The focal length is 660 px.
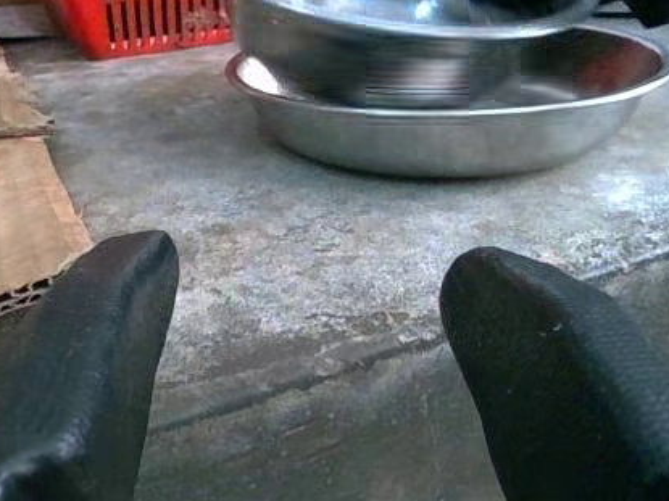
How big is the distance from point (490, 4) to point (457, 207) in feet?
0.385

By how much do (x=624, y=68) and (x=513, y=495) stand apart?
22.5 centimetres

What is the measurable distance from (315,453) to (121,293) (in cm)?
8.5

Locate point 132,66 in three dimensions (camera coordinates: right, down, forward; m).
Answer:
(-0.126, -0.114, 0.395)

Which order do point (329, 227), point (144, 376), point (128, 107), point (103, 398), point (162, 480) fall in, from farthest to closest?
1. point (128, 107)
2. point (329, 227)
3. point (162, 480)
4. point (144, 376)
5. point (103, 398)

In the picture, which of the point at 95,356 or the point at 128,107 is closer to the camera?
the point at 95,356

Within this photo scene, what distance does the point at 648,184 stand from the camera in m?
0.222

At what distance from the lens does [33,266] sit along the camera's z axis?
148 millimetres

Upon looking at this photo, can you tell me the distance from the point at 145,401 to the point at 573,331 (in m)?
0.052

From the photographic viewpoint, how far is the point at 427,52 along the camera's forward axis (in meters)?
0.206

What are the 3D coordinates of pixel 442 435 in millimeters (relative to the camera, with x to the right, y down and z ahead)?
(26, 45, 168)

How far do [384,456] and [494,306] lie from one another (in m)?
0.081

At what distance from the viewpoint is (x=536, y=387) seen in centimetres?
7.9

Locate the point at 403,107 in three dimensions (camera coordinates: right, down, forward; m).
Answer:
(0.023, -0.048, 0.221)

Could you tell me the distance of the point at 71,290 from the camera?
0.252ft

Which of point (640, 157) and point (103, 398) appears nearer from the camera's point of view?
point (103, 398)

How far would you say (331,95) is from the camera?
226mm

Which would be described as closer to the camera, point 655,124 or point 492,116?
point 492,116

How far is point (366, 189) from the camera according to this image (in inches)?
8.65

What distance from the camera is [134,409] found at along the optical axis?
0.250ft

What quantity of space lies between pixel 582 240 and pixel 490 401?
10.9 cm

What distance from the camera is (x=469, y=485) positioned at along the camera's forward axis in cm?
18.5

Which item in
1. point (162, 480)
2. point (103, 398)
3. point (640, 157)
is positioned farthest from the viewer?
point (640, 157)
